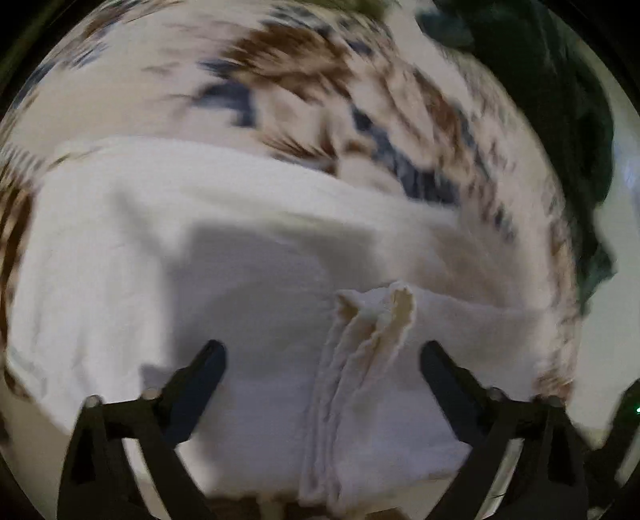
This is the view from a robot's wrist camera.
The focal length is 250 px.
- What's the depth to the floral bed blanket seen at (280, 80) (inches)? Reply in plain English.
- The distance between the lens and the floral bed blanket seen at (280, 80) is 7 in.
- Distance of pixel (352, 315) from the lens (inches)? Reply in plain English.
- The range from the camera to pixel (352, 315) is 6 in.
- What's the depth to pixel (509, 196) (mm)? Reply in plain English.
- Looking through the camera, pixel (509, 196) is about 262 mm away.
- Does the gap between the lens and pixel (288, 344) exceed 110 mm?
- Yes.
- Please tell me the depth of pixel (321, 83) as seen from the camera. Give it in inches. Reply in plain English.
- The camera sees pixel (321, 83) at a depth of 7 in.
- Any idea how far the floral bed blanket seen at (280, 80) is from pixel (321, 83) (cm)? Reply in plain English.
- The straight-line distance between the floral bed blanket seen at (280, 80) and pixel (321, 83) is 4 cm.
